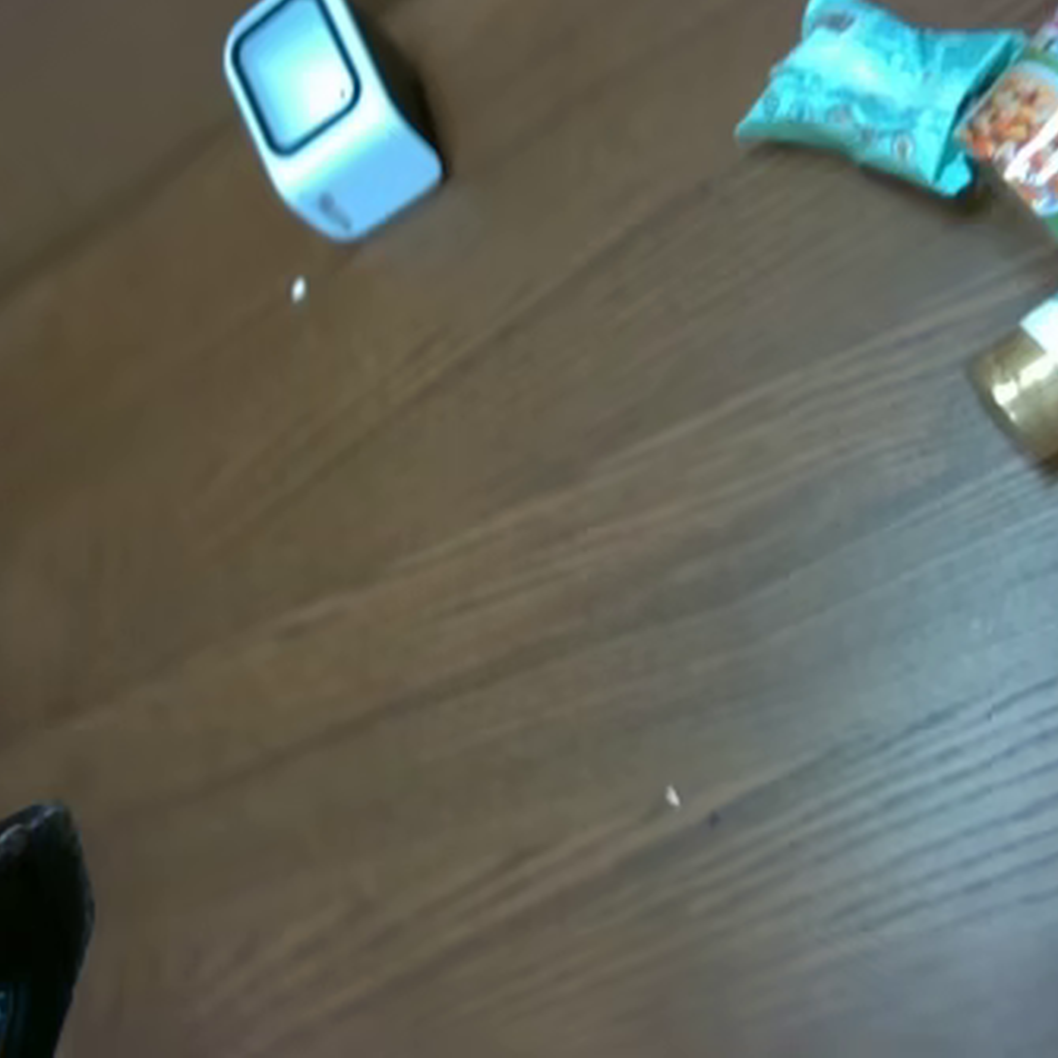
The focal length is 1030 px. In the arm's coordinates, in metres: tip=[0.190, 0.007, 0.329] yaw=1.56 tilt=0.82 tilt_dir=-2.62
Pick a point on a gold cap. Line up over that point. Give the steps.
Gold cap: pixel (1034, 399)
Going straight down, the gripper lands at: (1016, 783)
Gap right in the image ≈ 0.022 m
Gap up in the image ≈ 0.140 m
Image right, in the arm's axes = (cos(yaw), sin(yaw)) = (cos(1.56), sin(1.56)) = (0.011, 1.000)
Image up, in the arm's axes = (-sin(yaw), cos(yaw)) = (-1.000, 0.011)
Move = gap right × image right + gap up × image up = 0.022 × (0.011, 1.000) + 0.140 × (-1.000, 0.011) = (-0.140, 0.024) m
Target = tip + move = (0.190, 0.007) + (-0.140, 0.024) = (0.050, 0.031) m
Length of the move = √((-0.140)² + 0.024²) = 0.142 m
Lined up before moving (within 0.02 m)? 0.142 ≥ 0.02, so no
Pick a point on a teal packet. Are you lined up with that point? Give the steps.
Teal packet: pixel (879, 80)
Going straight down, the gripper lands at: (1016, 783)
Gap right in the image ≈ -0.024 m
Gap up in the image ≈ 0.294 m
Image right, in the arm's axes = (cos(yaw), sin(yaw)) = (cos(1.56), sin(1.56)) = (0.011, 1.000)
Image up, in the arm's axes = (-sin(yaw), cos(yaw)) = (-1.000, 0.011)
Move = gap right × image right + gap up × image up = -0.024 × (0.011, 1.000) + 0.294 × (-1.000, 0.011) = (-0.294, -0.021) m
Target = tip + move = (0.190, 0.007) + (-0.294, -0.021) = (-0.104, -0.014) m
Length of the move = √((-0.294)² + (-0.021)²) = 0.295 m
Lined up (within 0.02 m)? 0.295 ≥ 0.02, so no
